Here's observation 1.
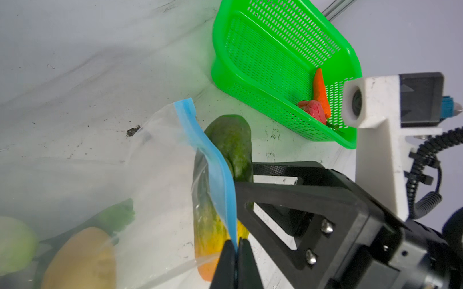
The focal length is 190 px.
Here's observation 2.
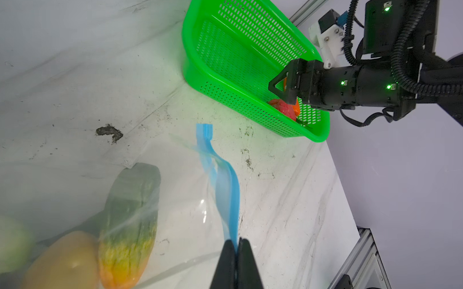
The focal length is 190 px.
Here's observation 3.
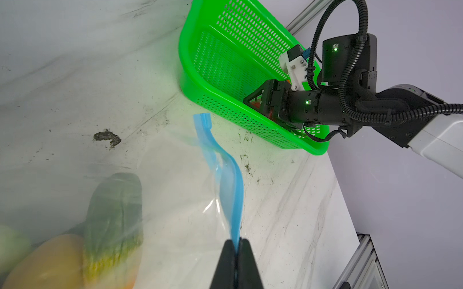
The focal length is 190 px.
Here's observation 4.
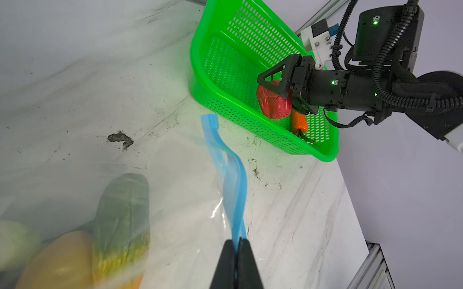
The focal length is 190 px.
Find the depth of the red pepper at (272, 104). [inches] 14.2
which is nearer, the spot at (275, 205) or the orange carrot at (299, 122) spot at (275, 205)
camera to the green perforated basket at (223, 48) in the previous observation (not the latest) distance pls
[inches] 17.8
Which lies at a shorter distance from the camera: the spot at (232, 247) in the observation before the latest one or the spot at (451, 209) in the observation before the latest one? spot at (232, 247) in the observation before the latest one
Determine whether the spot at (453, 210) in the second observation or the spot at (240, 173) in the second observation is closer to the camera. spot at (240, 173) in the second observation
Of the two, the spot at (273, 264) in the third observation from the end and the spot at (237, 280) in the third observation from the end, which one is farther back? spot at (273, 264) in the third observation from the end
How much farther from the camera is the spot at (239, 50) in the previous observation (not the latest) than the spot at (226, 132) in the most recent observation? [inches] 3.4
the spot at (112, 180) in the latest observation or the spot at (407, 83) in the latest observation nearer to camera spot at (407, 83) in the latest observation
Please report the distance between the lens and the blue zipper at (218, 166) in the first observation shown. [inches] 4.3
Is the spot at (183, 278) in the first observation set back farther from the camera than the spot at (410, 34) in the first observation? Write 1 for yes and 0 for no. 0
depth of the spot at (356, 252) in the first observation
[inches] 4.2
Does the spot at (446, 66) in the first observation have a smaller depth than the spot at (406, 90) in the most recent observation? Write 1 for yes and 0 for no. 0
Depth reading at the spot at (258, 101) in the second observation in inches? 13.4
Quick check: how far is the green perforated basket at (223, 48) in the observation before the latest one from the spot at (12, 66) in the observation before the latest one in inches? 13.7
